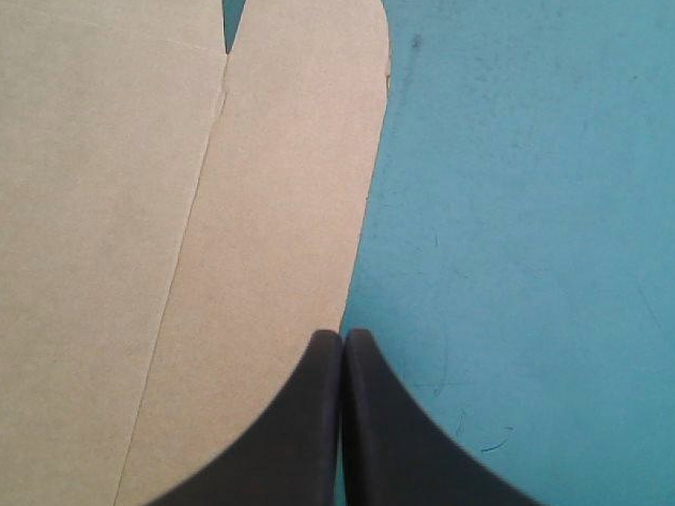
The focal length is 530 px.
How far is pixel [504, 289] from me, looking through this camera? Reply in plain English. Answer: Pixel [504, 289] lies at roughly 11.8 in from the camera.
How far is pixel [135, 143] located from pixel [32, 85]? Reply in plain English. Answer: Pixel [32, 85] lies at a distance from pixel [135, 143] of about 2.8 in.
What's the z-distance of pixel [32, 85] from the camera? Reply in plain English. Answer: Along the camera's viewing axis, pixel [32, 85] is 12.1 in out.
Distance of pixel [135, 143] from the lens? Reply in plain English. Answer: Measured from the camera, pixel [135, 143] is 12.0 in away.
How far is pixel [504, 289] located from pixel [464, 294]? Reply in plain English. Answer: The straight-line distance between pixel [504, 289] and pixel [464, 294] is 0.9 in.
